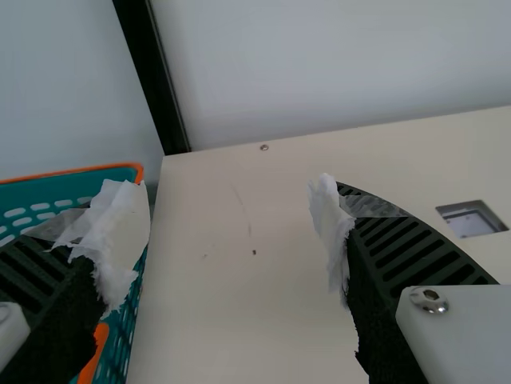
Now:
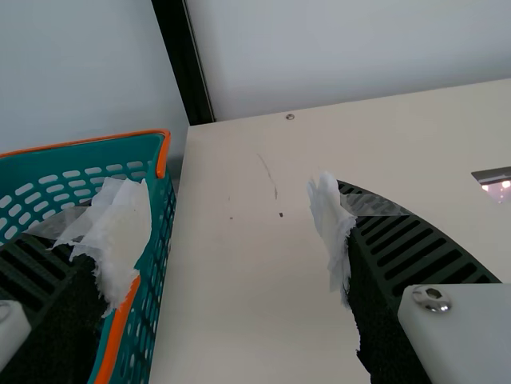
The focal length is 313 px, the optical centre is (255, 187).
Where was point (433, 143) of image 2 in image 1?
[400, 175]
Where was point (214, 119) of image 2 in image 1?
[189, 148]
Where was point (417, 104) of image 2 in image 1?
[386, 134]
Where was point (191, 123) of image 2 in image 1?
[166, 153]
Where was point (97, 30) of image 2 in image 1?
[68, 61]
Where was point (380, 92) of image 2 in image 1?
[351, 121]
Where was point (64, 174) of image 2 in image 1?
[32, 206]
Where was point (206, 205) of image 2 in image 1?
[180, 241]
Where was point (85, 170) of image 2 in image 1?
[55, 203]
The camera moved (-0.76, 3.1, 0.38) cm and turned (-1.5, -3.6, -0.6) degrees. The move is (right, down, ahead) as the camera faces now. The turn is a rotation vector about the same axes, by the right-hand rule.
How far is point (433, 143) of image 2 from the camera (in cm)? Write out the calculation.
In image 1: (400, 175)
Lens distortion: small
Corrected for the turn = (400, 175) rotated by (1.5, 3.6, 0.6) degrees = (425, 168)
Shift in y = 168 - 143 = 25 px
Pixels from centre = 168 - 187 = -19 px
Depth = (focal length * move down - pixels from centre * move ahead) / shift = (313 * 3.1 - (-19) * 0.38) / 25 = (970.3 - (-7.22)) / 25 = 977.52 / 25 = 39.1 cm
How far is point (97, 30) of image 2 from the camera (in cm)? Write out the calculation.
In image 1: (68, 61)
Lens distortion: small
Corrected for the turn = (68, 61) rotated by (1.5, 3.6, 0.6) degrees = (93, 54)
Shift in y = 54 - 30 = 24 px
Pixels from centre = 54 - 187 = -133 px
Depth = (focal length * move down - pixels from centre * move ahead) / shift = (313 * 3.1 - (-133) * 0.38) / 24 = (970.3 - (-50.54)) / 24 = 1020.84 / 24 = 42.5 cm
